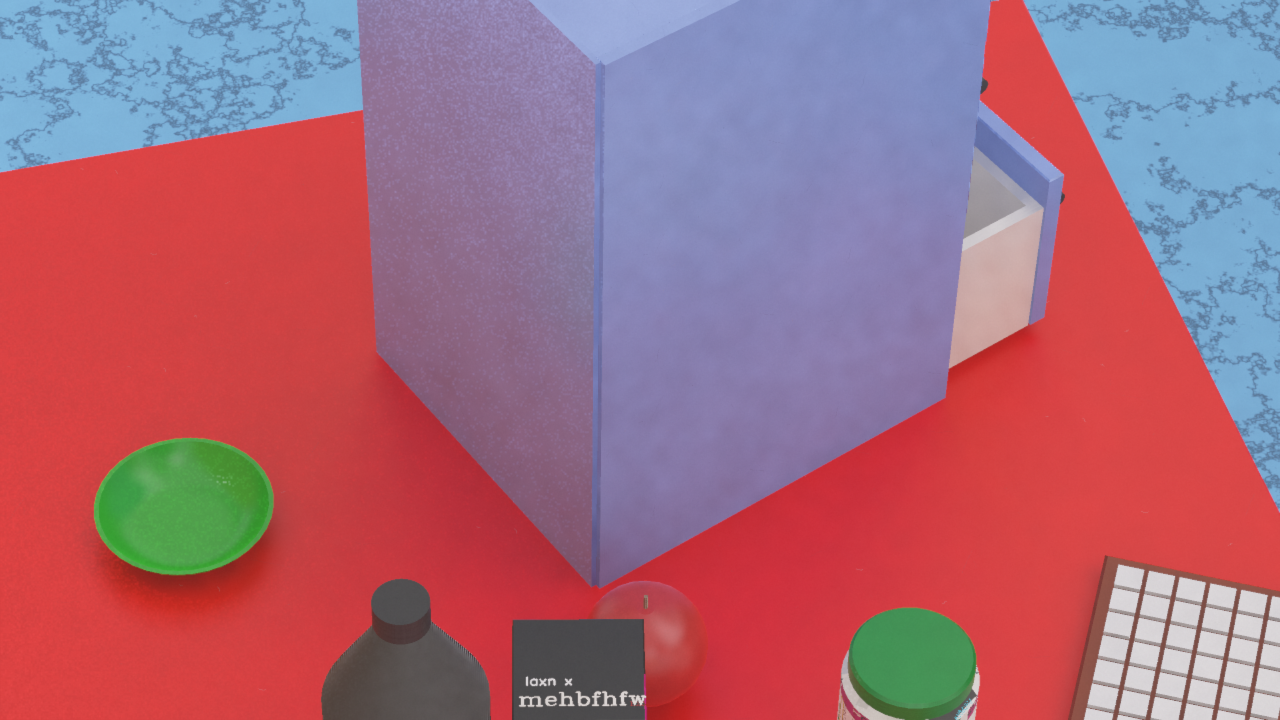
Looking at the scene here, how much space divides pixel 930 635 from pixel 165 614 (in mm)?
481

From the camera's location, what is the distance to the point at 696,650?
2179 mm

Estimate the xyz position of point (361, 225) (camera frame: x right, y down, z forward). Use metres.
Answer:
(-0.187, -0.090, 2.483)

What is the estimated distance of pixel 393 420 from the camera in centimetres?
236.5

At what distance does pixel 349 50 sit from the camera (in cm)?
395.7

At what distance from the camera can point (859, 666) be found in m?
2.08

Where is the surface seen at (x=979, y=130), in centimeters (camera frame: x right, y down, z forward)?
(21.7, -14.7, 236.3)

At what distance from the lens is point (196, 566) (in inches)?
89.43

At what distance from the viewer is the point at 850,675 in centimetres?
208.8

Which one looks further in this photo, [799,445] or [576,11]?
[799,445]

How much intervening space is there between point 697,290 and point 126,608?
41.5cm

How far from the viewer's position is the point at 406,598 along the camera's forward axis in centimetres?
186.9

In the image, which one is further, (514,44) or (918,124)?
(918,124)

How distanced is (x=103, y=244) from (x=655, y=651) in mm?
536

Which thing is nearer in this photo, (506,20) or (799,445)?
(506,20)

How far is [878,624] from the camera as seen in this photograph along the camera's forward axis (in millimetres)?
2103

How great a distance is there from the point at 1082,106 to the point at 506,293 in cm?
182.9
